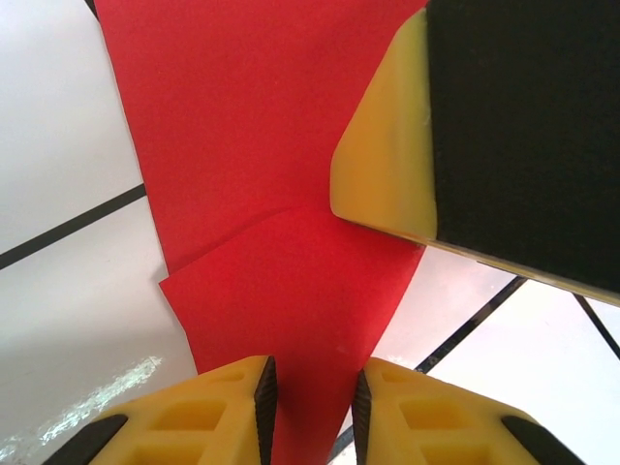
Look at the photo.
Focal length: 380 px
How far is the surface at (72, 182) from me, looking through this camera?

About 11.6 cm

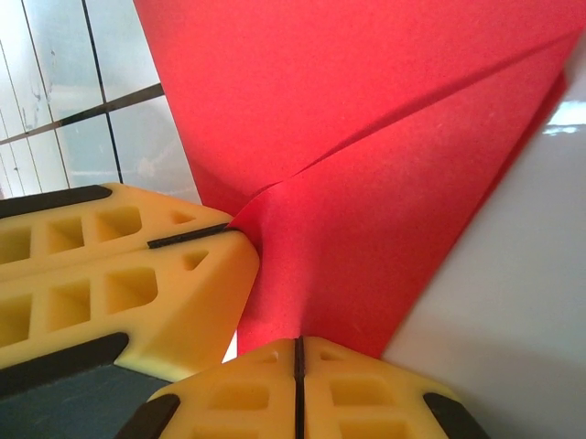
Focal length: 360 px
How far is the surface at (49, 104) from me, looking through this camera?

About 22.1 cm

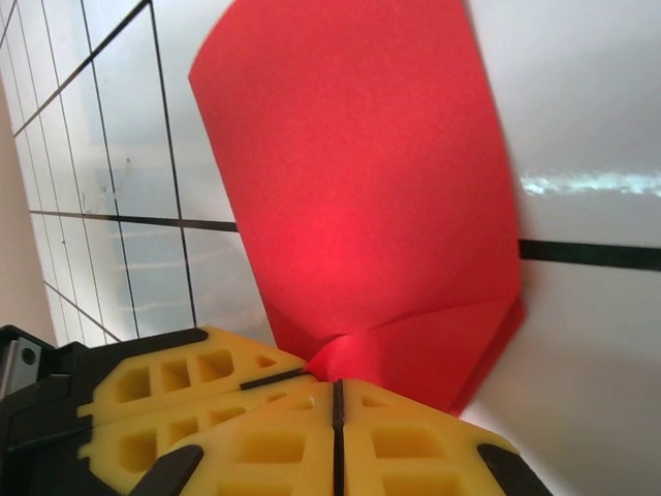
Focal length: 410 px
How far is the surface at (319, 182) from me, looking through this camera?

About 11.7 cm

